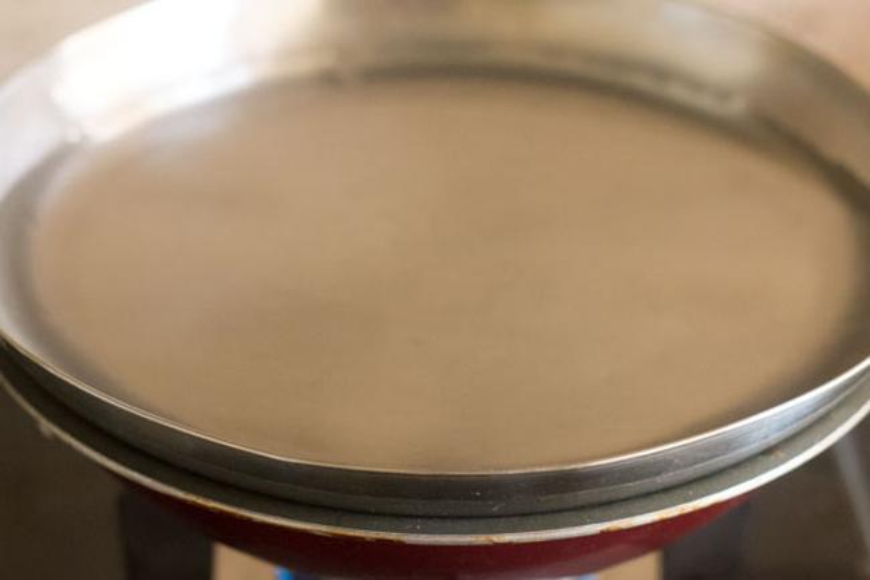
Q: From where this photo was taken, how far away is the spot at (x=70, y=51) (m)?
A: It's roughly 0.505 metres from the lens.
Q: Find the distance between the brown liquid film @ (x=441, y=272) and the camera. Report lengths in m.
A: The brown liquid film @ (x=441, y=272) sits about 0.463 metres away.
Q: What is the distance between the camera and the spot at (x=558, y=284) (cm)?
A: Roughly 45.8 centimetres.
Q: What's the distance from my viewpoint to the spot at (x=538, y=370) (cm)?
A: Around 42.7 centimetres.
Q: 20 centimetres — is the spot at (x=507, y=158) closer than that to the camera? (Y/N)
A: N.
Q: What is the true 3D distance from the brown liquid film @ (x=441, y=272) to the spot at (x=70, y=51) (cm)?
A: approx 14.1 centimetres
